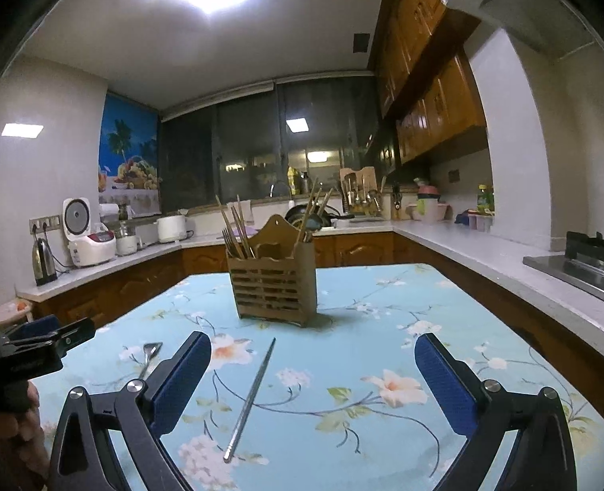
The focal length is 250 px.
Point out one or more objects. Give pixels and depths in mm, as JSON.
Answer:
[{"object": "single metal chopstick", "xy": [251, 400], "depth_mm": 221}, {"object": "desk", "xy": [446, 308], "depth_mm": 379}, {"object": "slatted wooden utensil holder", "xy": [275, 286], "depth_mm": 399}]

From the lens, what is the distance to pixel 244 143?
2193 mm

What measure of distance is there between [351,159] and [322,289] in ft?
6.125

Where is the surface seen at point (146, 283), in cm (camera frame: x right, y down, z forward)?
(-89.0, 20.0, 118.0)

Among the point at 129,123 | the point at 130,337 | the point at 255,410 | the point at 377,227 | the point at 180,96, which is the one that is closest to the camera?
the point at 255,410

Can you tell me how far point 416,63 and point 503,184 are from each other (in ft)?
2.610

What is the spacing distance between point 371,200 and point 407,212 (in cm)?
31.1

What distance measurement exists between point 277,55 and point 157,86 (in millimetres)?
1131

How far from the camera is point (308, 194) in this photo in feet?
6.611

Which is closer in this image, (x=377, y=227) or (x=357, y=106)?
(x=377, y=227)

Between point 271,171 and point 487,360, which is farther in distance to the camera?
point 271,171

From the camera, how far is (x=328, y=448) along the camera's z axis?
0.150 m

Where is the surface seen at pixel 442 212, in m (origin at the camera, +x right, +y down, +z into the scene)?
(1.016, -0.254, 1.554)

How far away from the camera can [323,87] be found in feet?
6.749

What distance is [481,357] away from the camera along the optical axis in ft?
0.738

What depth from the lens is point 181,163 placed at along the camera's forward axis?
224.1 cm

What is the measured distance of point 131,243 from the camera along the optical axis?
1.317 m

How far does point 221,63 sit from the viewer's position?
5.262 feet
